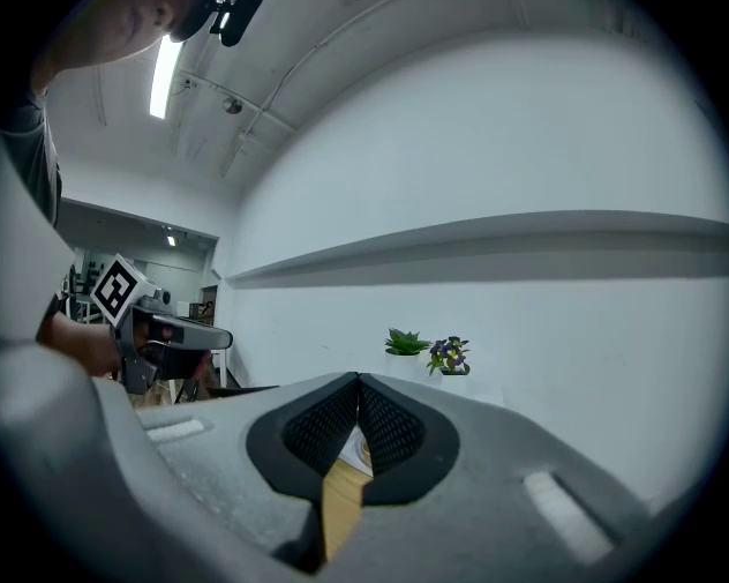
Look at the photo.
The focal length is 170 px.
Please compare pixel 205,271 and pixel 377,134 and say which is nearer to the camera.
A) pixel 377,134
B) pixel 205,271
A
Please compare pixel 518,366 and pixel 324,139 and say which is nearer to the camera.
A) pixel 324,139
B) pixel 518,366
B
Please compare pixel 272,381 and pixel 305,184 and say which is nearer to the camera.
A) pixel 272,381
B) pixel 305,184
B
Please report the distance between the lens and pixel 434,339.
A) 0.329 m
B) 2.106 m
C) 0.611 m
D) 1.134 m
C
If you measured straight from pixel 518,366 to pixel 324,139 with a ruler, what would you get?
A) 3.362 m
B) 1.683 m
B
